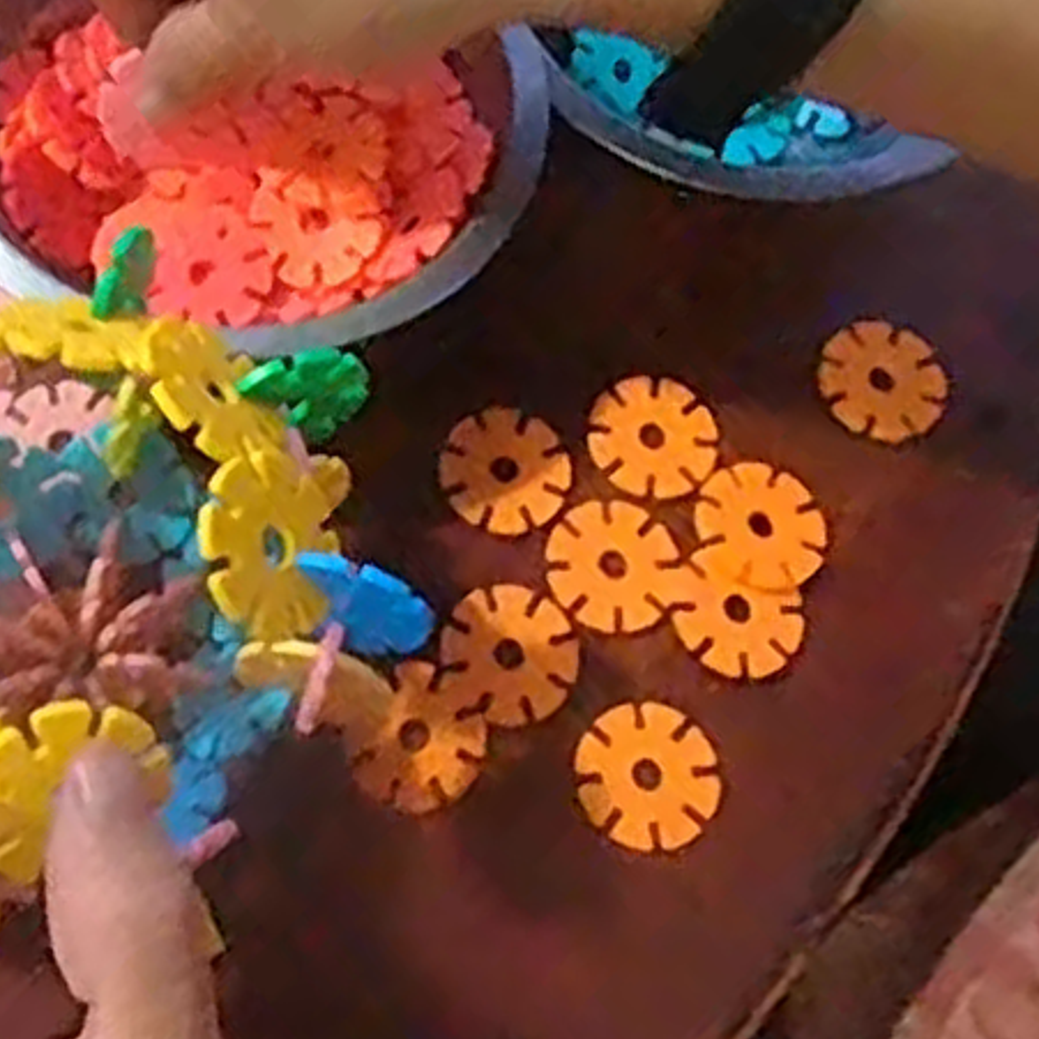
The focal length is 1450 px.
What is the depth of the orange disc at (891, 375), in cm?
37.2
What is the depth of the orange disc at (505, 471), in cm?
35.6
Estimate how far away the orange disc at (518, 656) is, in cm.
33.7
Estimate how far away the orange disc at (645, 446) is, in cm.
36.2
